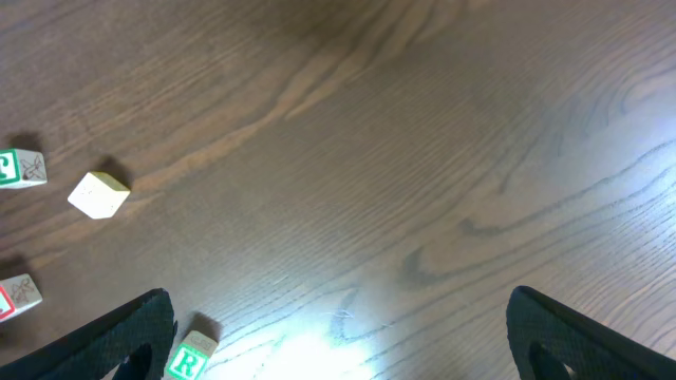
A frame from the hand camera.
Is the gift-picture cube seen at (19, 293) still farther away than 0.4 m along the line the tool tip is pointing?
Options: No | Yes
No
The gift-picture cube seen at (19, 293), left or right of the fingertips, and how much?
Options: 0.281 m left | 0.281 m right
0.281 m left
